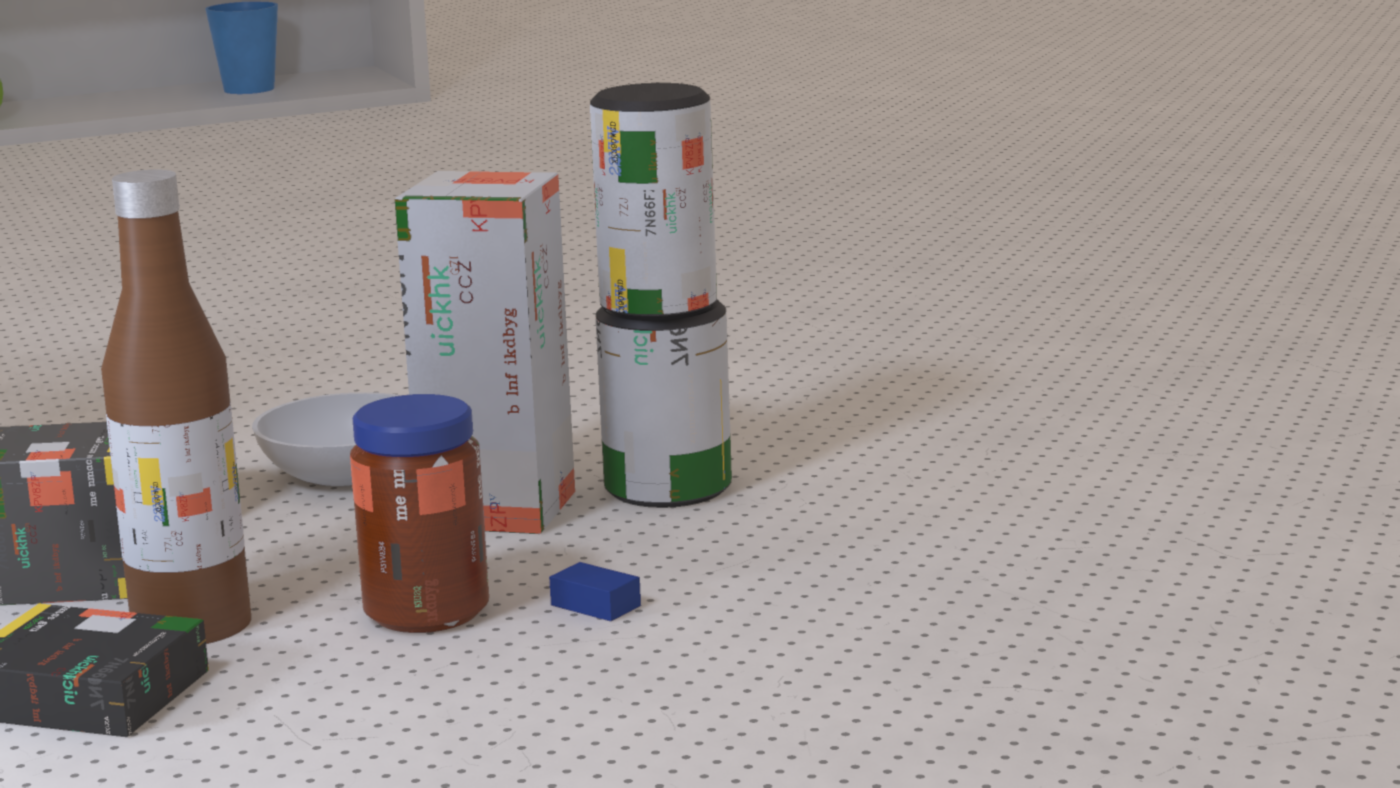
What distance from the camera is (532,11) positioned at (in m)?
3.26

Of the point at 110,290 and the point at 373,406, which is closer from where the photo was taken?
the point at 373,406

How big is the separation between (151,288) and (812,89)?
1.55m

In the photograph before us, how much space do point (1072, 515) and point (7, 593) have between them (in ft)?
1.87

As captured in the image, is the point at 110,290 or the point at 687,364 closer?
the point at 687,364

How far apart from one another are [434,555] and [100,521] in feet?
0.62

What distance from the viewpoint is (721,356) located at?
1.33 metres

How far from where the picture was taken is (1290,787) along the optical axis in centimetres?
99.2

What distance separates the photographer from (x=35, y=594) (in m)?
1.24

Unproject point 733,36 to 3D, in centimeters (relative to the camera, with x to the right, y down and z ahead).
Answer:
(4.2, -44.9, 298.6)

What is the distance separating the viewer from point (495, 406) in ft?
4.24

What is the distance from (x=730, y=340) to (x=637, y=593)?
0.49m

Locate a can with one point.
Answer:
(654, 200)

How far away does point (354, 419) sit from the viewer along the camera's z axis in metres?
1.17

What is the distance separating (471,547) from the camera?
1178 millimetres

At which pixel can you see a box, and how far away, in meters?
[493, 329], 1.279 meters

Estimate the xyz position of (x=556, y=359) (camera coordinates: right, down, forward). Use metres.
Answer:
(-0.080, -0.019, 1.326)

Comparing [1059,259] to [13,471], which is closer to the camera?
[13,471]

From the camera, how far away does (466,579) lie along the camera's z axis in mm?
1179
